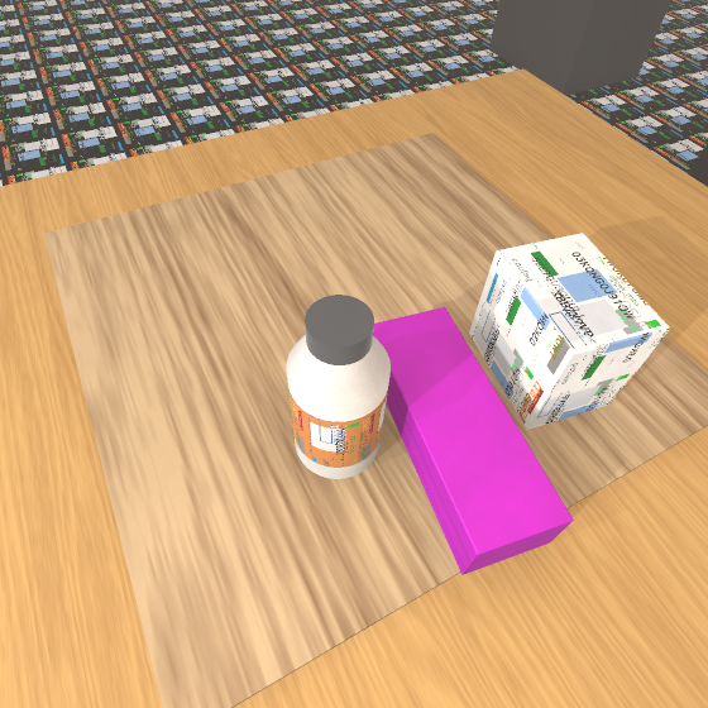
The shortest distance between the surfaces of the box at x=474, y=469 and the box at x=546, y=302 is 24 mm.
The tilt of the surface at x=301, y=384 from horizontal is 62°.
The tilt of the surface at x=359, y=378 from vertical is 30°.
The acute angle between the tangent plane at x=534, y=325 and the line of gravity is 0°.
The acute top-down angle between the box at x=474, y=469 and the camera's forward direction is 21°.
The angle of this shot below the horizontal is 52°.
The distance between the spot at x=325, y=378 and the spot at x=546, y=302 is 132 mm.
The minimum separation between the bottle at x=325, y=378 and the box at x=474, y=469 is 12 mm.
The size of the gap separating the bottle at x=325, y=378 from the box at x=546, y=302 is 88 mm.
